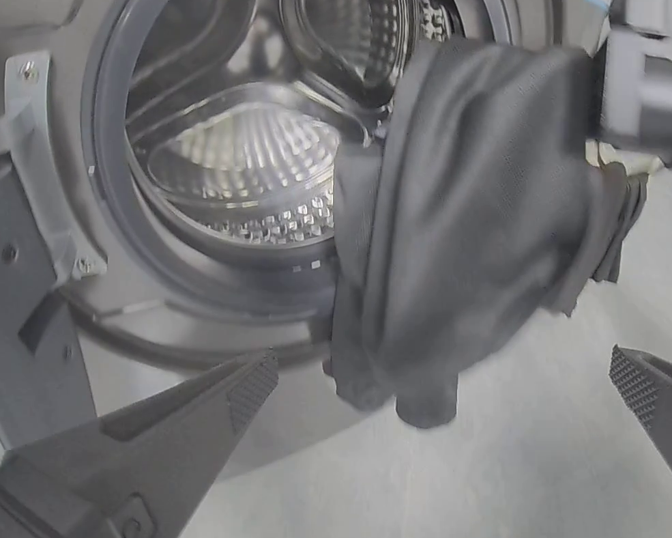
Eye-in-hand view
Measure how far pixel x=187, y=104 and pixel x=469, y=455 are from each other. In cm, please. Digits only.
67.1
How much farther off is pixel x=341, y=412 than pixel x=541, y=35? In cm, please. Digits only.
27.2
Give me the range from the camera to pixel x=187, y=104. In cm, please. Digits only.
46.3
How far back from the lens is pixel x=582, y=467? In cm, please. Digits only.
48.5
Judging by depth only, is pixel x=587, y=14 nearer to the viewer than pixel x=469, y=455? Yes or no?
yes
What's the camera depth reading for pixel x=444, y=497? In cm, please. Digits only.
48.8
